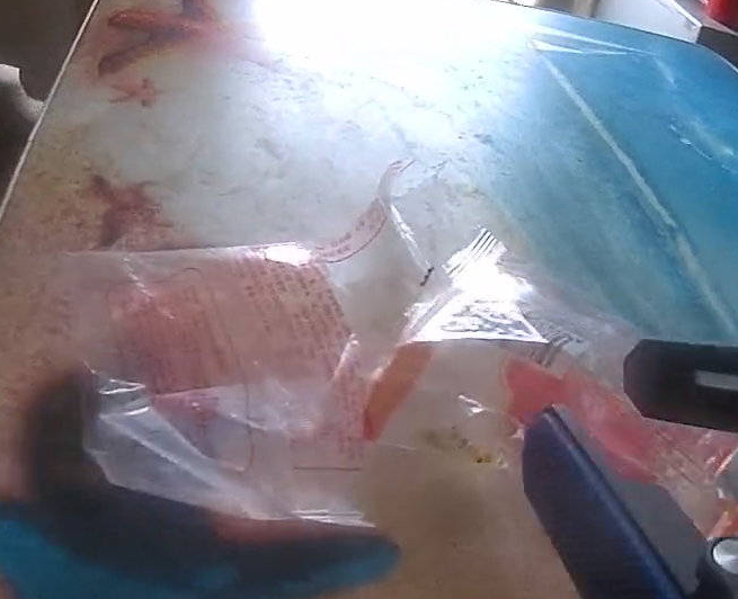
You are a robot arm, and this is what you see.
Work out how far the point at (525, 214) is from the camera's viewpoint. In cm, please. Looking through the camera, the point at (525, 214) is about 34.0 cm away.
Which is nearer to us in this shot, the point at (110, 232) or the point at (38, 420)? From the camera's viewpoint, the closer of the point at (110, 232) and the point at (38, 420) is the point at (38, 420).
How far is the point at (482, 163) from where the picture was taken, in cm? From where the picture was taken, the point at (482, 163) is about 36.6 cm away.
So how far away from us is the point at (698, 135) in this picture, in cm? The distance from the camera to the point at (698, 135) is 46.1 cm.
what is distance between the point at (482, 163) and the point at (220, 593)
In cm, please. Measured point to point, the point at (482, 163) and the point at (220, 593) are 26.2 cm apart.
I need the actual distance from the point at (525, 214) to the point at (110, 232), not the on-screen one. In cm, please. From the point at (525, 214) to the point at (110, 232) it is 19.7 cm.
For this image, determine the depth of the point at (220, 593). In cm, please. The depth of the point at (220, 593) is 18.0 cm.
